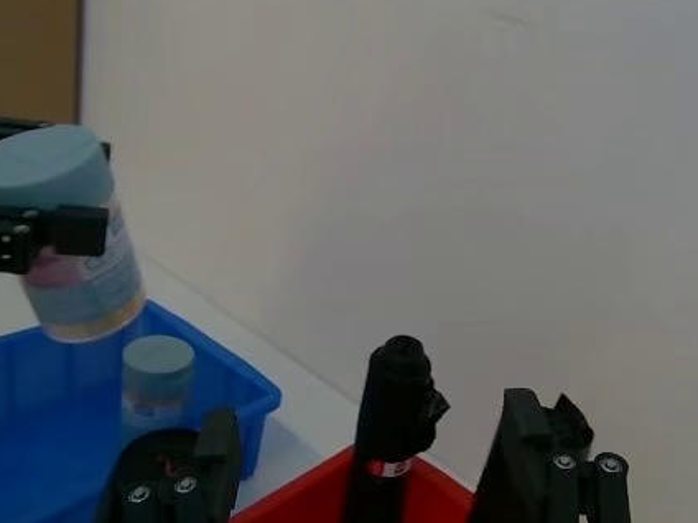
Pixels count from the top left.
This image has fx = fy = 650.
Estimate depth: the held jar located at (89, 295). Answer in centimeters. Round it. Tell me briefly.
Around 27 cm.
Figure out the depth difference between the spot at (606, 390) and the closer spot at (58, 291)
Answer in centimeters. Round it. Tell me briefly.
18 cm.
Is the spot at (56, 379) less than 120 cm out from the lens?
Yes
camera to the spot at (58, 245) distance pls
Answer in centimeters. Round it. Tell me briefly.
It's about 24 cm away.
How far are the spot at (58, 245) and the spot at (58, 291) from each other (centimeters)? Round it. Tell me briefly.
Straight line: 3 cm.
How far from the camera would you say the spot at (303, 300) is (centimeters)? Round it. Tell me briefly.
The camera is 62 cm from the spot at (303, 300).
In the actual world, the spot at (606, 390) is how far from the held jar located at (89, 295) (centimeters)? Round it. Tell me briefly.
Around 34 cm, point to point.
